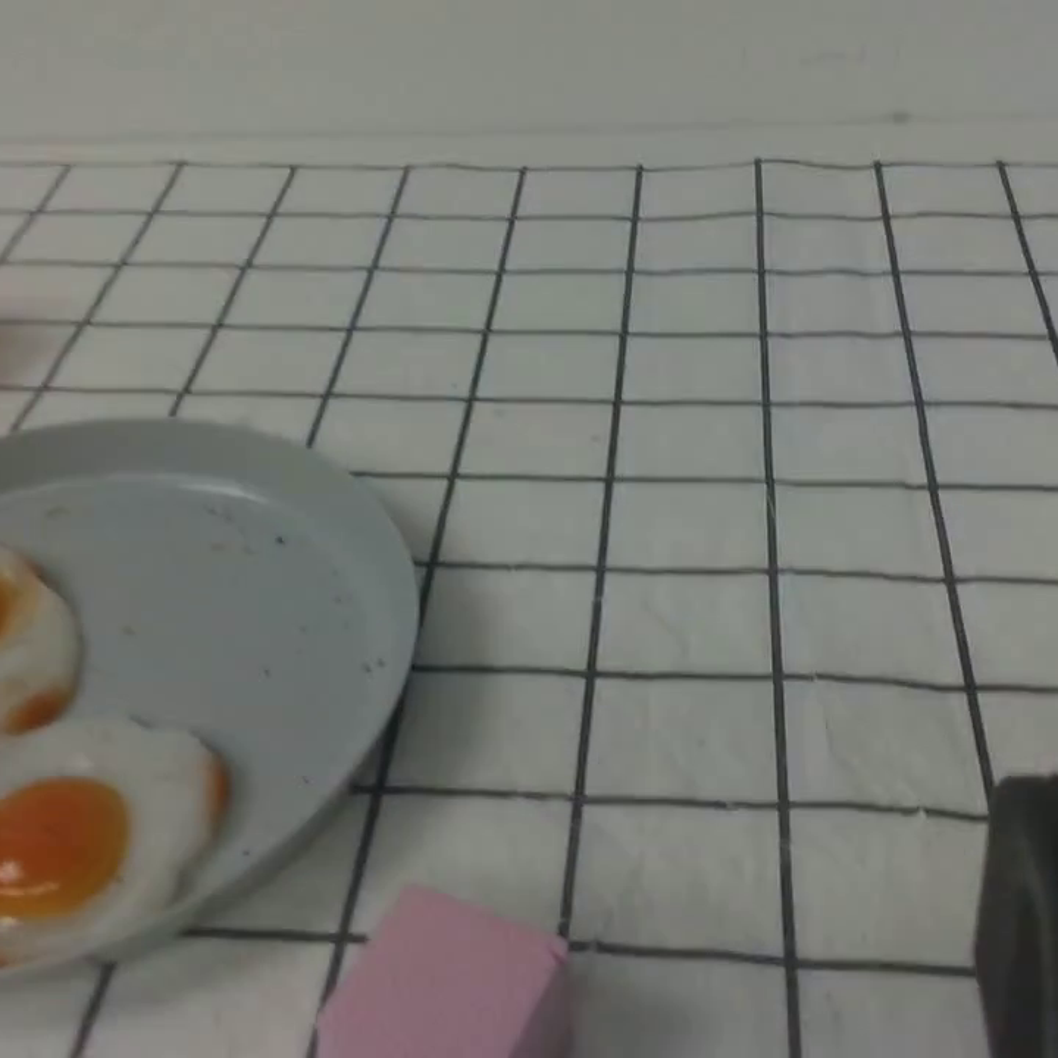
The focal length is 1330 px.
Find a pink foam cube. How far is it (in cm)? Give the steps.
Location: (453, 989)
Edges: (348, 972), (565, 972)
Size in pixels = 565 - 348 = 217 px
Real size ~ 3.9 cm
Distance = focal length * real size / size in pixels = 1330 * 3.9 / 217 = 23.9 cm
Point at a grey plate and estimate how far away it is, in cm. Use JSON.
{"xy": [224, 556], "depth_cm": 37.7}
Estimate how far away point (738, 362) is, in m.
0.441
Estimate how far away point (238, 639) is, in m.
0.352
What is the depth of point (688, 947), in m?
0.281
